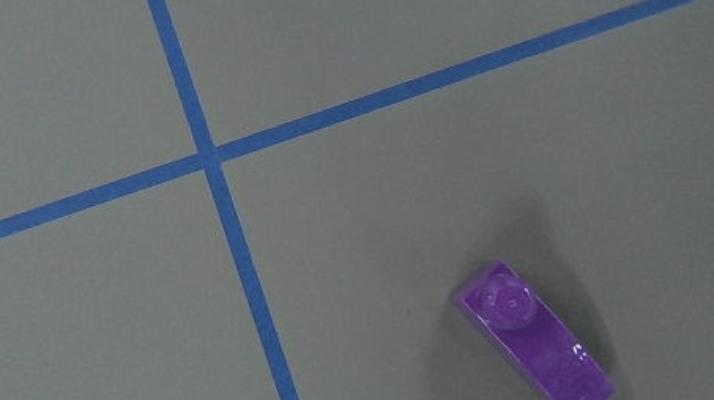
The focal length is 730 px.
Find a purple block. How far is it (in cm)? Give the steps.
Pixel: (500, 301)
Opposite edges: (513, 363), (559, 320)
Size in the image = √((559 - 513)² + (363 - 320)²) = 63 px
Real size ≈ 3.3 cm
Depth = focal length × real size / size in the image = 730 × 3.3 / 63 = 38.2 cm
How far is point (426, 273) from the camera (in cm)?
41.8
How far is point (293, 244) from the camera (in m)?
0.419
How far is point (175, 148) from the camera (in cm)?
42.4
